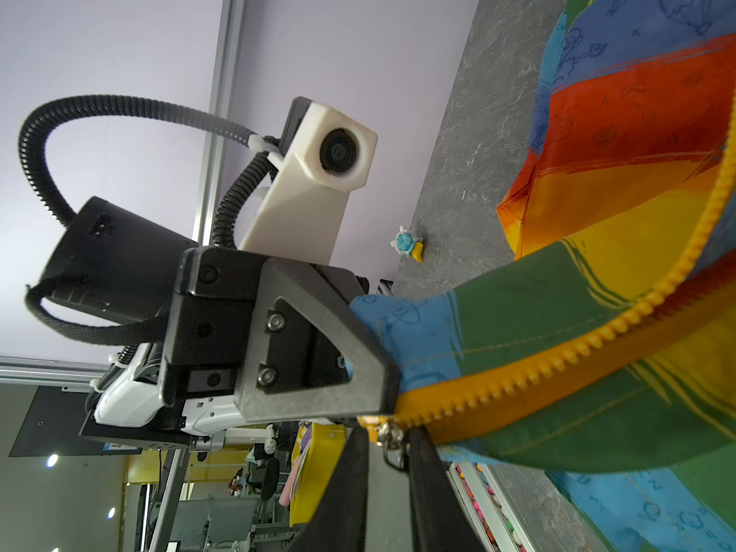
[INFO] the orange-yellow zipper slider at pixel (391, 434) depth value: 9 centimeters.
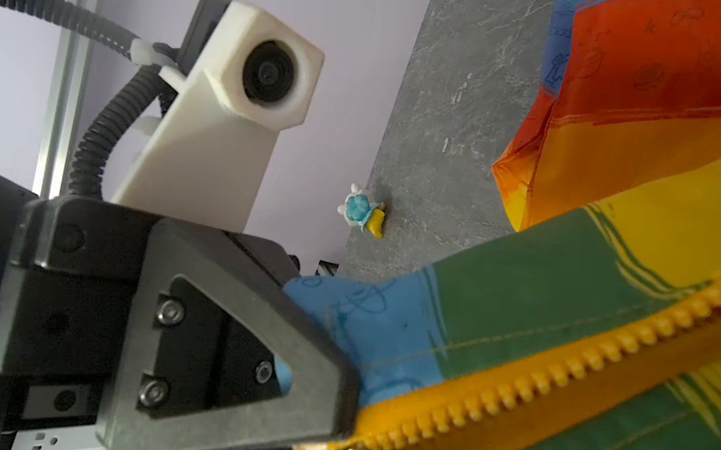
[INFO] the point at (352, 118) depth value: 65 centimeters.
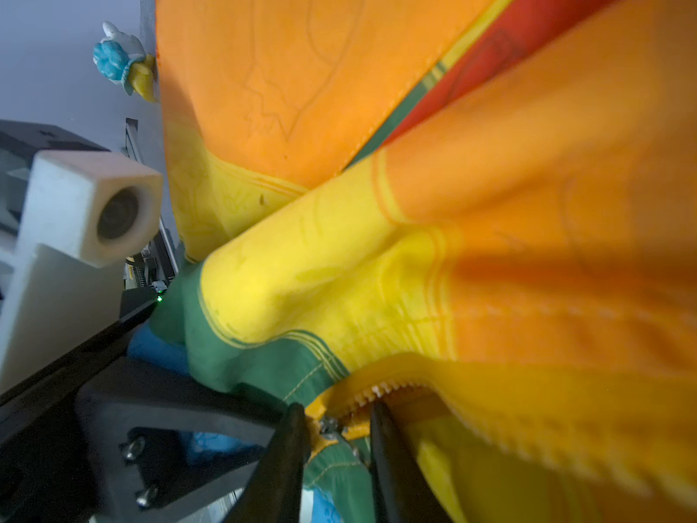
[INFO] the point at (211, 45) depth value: 9 centimeters.
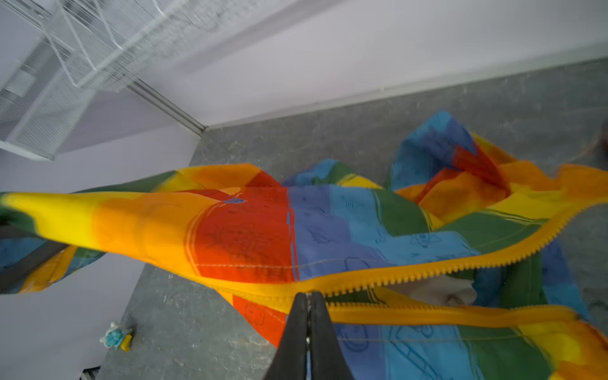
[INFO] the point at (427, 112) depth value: 36 centimeters.
